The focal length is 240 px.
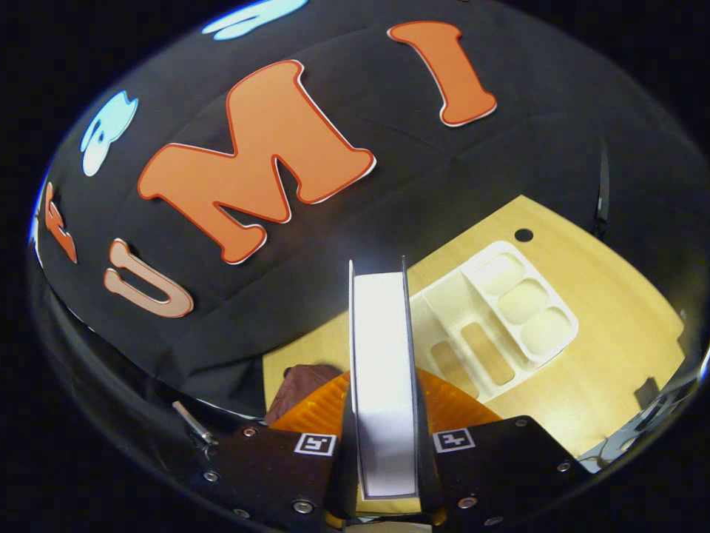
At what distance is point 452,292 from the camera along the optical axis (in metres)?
0.434

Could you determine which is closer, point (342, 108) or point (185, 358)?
point (342, 108)

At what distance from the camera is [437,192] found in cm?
48.5

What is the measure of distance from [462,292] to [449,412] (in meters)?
0.398

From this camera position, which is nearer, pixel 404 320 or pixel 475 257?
pixel 404 320

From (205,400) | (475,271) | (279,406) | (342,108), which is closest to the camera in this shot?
(342,108)

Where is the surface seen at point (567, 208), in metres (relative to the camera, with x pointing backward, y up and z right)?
(-0.608, 0.267, 0.809)

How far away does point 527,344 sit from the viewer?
0.271 m

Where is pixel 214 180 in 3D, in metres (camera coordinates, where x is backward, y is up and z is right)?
(-0.313, 0.157, -0.231)

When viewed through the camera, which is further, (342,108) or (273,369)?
(273,369)

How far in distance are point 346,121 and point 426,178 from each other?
219mm

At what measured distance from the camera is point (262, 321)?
61.4 cm

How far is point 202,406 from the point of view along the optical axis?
67.2cm

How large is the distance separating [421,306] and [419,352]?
0.144 m

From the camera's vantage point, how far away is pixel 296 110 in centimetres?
27.7

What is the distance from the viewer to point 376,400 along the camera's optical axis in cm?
10.2

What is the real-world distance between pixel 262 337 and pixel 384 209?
537mm

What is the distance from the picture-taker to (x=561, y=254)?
1.399 feet

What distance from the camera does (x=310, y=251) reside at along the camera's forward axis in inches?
19.66

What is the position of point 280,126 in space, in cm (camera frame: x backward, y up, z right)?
(-28.9, 24.0, -11.8)

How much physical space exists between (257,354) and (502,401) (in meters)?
0.707

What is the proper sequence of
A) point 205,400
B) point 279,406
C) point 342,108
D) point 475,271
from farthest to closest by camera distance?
point 205,400, point 279,406, point 475,271, point 342,108

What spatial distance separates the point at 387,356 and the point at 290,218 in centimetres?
36.6
